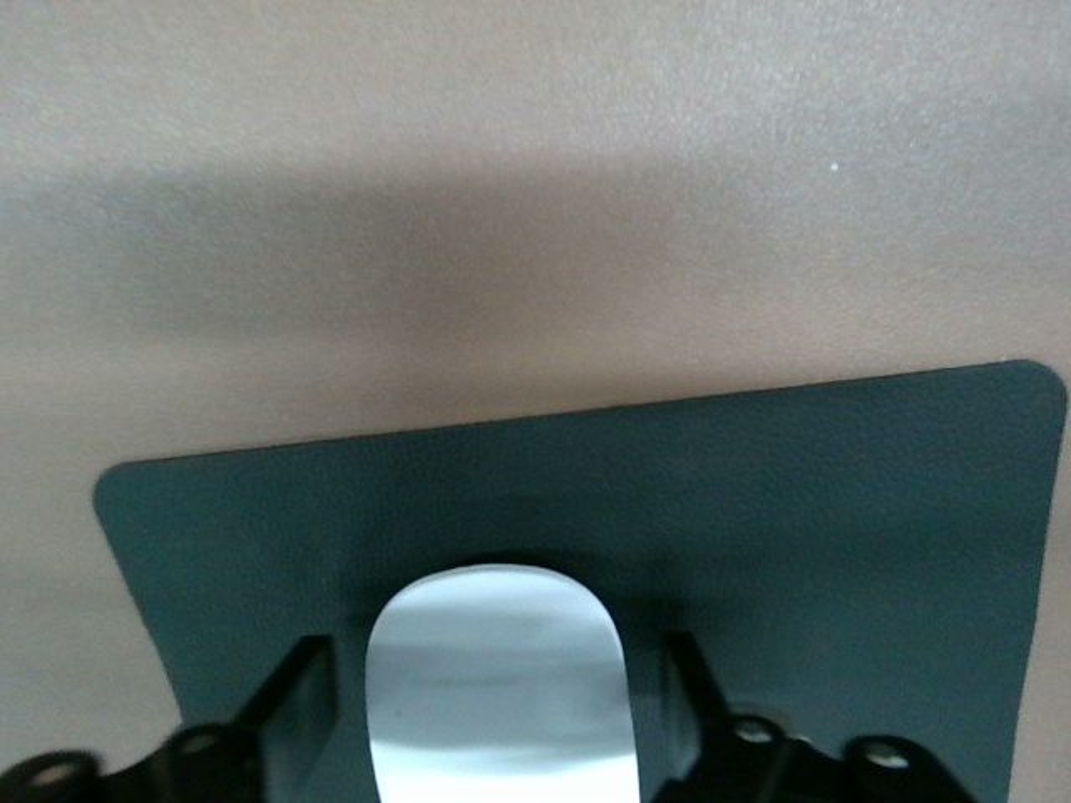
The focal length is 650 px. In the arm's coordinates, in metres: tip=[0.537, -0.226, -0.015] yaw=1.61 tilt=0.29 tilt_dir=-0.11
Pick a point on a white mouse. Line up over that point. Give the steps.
White mouse: at (497, 693)
Going straight down, the gripper lands at: (500, 653)
Gap right in the image ≈ 0.001 m
Gap up in the image ≈ -0.002 m
Image right, in the arm's axes = (cos(yaw), sin(yaw)) = (cos(1.61), sin(1.61)) = (-0.039, 0.999)
Image up, in the arm's axes = (-sin(yaw), cos(yaw)) = (-0.999, -0.039)
Move = gap right × image right + gap up × image up = 0.001 × (-0.039, 0.999) + (-0.002) × (-0.999, -0.039) = (0.002, 0.001) m
New position = tip + move = (0.537, -0.226) + (0.002, 0.001) = (0.539, -0.225) m
Length of the move = √(0.002² + 0.001²) = 0.002 m
Already lined up (within 0.02 m)? 0.002 < 0.02, so yes
